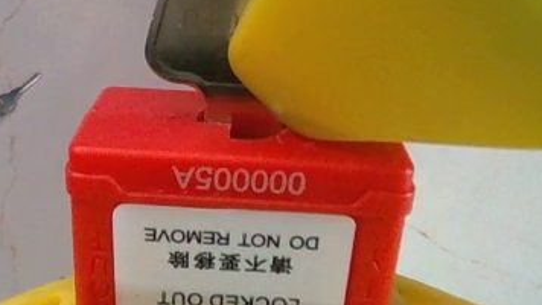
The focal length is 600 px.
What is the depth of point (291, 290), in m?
0.07
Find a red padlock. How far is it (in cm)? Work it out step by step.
Pixel: (241, 285)
Edge pixels: (73, 264), (394, 281)
Span in pixels = sqrt((394 - 73)**2 + (281 - 264)**2) = 321 px
Physical span ~ 3.7 cm
Depth = focal length * physical span / span in pixels = 600 * 3.7 / 321 = 6.9 cm
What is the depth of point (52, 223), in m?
0.29
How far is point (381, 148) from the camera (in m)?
0.07
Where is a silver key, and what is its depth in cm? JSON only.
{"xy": [195, 11], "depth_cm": 7.2}
